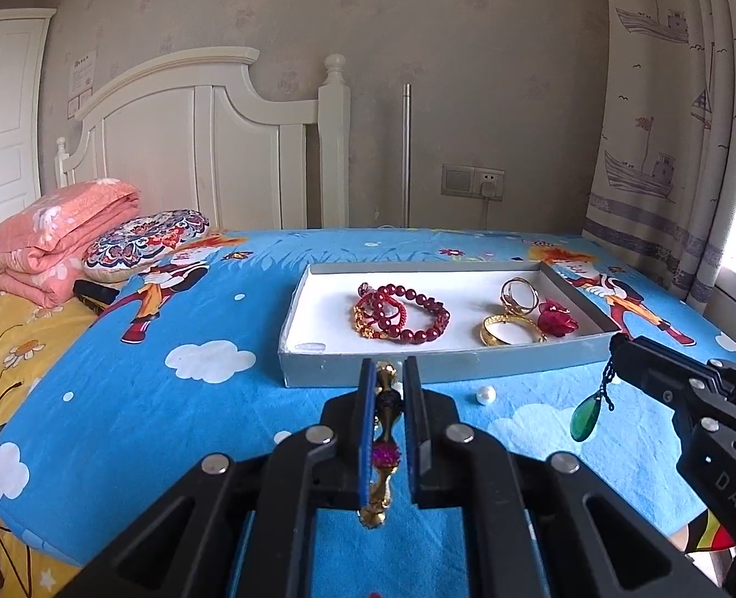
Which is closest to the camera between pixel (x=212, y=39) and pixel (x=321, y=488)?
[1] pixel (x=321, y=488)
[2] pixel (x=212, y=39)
[1] pixel (x=321, y=488)
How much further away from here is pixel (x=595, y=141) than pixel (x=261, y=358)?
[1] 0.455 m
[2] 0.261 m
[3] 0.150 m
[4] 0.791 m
[1] 0.455 m
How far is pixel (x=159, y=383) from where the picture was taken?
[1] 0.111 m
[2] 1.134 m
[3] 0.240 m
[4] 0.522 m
[3] 0.240 m
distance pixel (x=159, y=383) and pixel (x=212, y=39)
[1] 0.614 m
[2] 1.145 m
[2] 1.145 m
